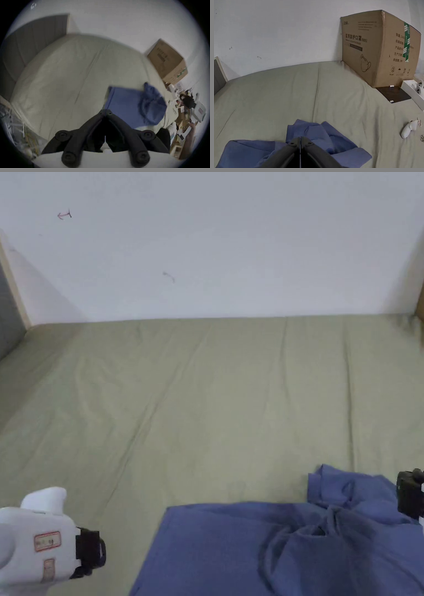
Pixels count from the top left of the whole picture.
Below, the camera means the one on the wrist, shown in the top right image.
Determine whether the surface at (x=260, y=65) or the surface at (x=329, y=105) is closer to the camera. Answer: surface at (x=329, y=105)
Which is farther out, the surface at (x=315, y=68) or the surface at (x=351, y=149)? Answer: surface at (x=315, y=68)
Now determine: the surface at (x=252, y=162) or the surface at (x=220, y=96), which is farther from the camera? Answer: surface at (x=220, y=96)
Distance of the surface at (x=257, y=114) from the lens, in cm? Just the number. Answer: 39.9
